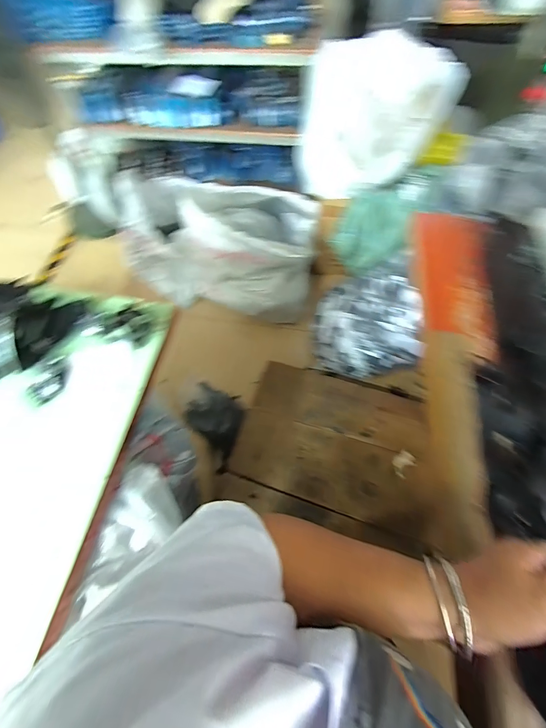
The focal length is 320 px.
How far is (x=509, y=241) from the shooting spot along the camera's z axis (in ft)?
1.973

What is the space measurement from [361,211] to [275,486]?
1171 millimetres

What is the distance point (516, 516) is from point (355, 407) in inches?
40.05

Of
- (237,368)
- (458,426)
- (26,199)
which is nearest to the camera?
(458,426)

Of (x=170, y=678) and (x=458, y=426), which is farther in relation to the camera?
(x=458, y=426)

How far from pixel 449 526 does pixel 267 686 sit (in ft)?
1.199

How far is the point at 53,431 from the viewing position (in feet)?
2.849

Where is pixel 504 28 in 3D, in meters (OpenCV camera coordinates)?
(0.785, -1.136, 0.967)

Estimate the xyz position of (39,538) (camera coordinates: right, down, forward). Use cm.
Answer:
(-53.4, 38.8, 78.9)

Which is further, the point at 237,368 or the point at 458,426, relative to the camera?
the point at 237,368

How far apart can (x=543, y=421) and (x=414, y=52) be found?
3.723 ft

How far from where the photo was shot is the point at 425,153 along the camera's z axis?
1.075m

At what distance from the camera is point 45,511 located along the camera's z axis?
816mm

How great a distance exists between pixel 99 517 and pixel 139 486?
9.4cm

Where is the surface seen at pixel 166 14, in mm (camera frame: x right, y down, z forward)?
(-366, -1209, 962)

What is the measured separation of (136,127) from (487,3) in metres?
1.485

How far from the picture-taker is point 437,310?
1.833 feet

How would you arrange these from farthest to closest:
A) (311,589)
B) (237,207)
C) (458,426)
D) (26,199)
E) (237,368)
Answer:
(26,199) → (237,368) → (237,207) → (458,426) → (311,589)

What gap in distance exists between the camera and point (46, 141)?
185.8cm

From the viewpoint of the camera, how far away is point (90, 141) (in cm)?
150.3

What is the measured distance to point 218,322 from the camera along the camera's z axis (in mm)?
1621

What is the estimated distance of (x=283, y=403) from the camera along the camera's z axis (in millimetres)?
1364

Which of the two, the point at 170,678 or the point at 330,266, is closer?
the point at 170,678
